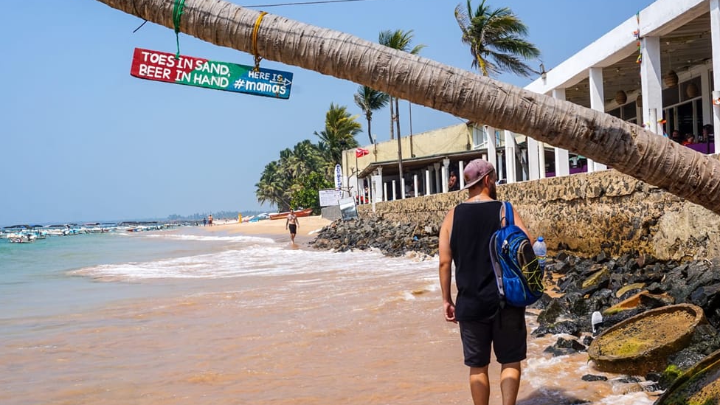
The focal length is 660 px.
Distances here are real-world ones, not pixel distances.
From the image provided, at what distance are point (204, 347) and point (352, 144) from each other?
200ft

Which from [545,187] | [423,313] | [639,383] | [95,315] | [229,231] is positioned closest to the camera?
[639,383]

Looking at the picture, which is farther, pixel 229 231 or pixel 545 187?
pixel 229 231

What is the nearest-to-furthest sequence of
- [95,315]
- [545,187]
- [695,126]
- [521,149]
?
[95,315] < [545,187] < [695,126] < [521,149]

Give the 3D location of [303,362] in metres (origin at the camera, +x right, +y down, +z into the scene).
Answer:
(-0.60, 1.70, 6.98)

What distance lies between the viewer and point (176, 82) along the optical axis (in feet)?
13.9

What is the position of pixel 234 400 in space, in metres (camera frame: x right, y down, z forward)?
(-1.09, 1.71, 5.67)

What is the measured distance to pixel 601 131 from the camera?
13.9 ft

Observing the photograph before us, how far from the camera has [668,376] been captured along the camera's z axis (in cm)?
496

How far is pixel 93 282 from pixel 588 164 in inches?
546

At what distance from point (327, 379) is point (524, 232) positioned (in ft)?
9.83

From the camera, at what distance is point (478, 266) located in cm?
403

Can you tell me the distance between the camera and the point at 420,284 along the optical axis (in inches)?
486

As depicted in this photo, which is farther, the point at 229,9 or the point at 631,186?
the point at 631,186

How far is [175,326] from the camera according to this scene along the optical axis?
9719 mm

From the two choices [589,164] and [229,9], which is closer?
[229,9]

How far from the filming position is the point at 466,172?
4203 millimetres

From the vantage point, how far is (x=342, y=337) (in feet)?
26.5

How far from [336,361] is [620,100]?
15.9 m

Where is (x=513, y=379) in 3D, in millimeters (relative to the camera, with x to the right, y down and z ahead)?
(952, 1102, 4120)

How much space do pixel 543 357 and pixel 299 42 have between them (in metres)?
3.92

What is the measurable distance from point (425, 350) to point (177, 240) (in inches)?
2136

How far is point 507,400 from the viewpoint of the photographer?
4.14 metres
